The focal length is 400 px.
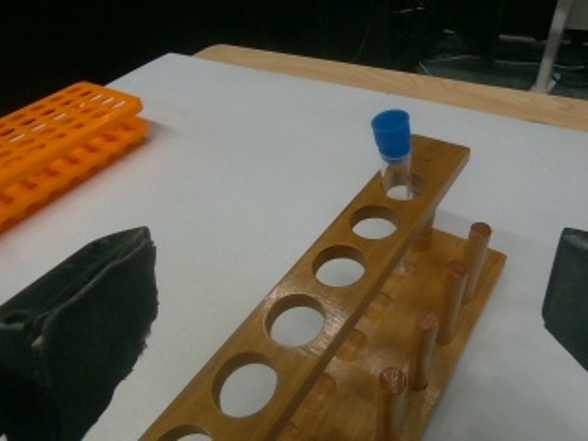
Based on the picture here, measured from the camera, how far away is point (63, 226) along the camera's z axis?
0.359m

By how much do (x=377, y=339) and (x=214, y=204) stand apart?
192 millimetres

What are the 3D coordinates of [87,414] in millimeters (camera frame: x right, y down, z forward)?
(-34, 32, 67)

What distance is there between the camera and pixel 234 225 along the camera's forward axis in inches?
12.84

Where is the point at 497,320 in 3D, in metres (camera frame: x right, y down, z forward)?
(0.118, 0.058, 0.228)

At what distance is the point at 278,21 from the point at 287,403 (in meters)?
1.714

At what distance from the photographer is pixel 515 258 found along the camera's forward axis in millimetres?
257

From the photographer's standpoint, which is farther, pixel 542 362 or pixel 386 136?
pixel 542 362

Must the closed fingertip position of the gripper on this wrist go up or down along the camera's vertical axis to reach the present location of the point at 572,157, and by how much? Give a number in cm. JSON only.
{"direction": "up", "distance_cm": 5.9}

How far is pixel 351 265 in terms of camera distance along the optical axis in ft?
0.905

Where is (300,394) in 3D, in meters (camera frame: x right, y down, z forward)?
(0.002, 0.058, 0.134)

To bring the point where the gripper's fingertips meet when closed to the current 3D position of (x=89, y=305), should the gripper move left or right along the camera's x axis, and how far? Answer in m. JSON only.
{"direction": "left", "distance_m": 0.046}

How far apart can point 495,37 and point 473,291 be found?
160.0 cm

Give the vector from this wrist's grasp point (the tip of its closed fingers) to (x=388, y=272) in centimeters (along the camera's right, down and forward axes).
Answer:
(2.7, 1.6, 5.6)

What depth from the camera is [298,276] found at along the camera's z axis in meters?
0.166

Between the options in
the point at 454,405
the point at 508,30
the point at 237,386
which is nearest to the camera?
the point at 454,405

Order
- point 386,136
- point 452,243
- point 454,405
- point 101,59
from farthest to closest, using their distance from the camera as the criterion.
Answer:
1. point 101,59
2. point 452,243
3. point 454,405
4. point 386,136

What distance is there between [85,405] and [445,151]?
0.651ft

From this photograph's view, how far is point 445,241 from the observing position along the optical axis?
0.845 feet

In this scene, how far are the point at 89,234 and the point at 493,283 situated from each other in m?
0.315

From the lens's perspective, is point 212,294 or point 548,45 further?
point 548,45

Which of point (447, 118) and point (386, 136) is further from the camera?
point (447, 118)

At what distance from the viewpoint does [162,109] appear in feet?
1.659

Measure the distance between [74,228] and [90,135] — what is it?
96 mm

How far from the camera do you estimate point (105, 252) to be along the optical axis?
0.075 metres

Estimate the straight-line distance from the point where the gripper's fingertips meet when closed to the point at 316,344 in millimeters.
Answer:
49

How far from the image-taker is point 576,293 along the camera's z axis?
76 mm
